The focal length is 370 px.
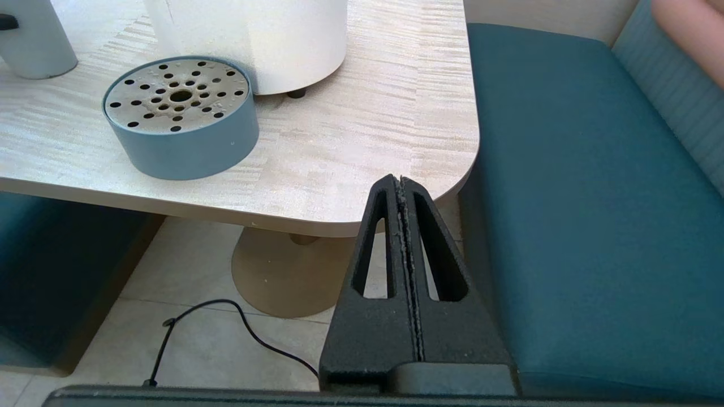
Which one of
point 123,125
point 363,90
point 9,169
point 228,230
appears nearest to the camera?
point 123,125

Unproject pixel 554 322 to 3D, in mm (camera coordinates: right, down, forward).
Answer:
(300, 183, 568)

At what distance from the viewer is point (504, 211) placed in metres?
0.72

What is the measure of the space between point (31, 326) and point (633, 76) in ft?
5.47

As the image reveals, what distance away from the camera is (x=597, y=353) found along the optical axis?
1.775 feet

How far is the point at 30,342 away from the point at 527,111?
4.042 feet

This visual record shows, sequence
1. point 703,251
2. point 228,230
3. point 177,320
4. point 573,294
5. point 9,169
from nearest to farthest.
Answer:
point 9,169, point 573,294, point 703,251, point 177,320, point 228,230

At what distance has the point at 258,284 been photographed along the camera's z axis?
102.0cm

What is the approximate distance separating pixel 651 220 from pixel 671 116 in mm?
439

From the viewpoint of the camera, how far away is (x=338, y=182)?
1.050 feet

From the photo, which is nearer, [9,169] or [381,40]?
[9,169]

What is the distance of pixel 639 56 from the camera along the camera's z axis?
108.8cm

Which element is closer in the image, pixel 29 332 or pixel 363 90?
pixel 363 90

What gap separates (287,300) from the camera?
99.4 centimetres

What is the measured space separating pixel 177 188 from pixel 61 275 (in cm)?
69.4

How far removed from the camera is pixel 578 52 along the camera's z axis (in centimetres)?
116.3

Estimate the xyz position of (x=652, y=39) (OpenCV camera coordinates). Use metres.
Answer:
(0.833, -0.481, 1.036)

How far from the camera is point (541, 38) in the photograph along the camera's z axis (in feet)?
3.97

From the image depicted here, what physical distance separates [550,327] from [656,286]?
0.743 ft

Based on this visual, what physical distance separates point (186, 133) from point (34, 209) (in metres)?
0.63

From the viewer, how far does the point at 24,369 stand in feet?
2.77

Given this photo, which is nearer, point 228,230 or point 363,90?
point 363,90

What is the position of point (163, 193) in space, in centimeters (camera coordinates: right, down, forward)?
(-16.6, -1.0, 30.1)
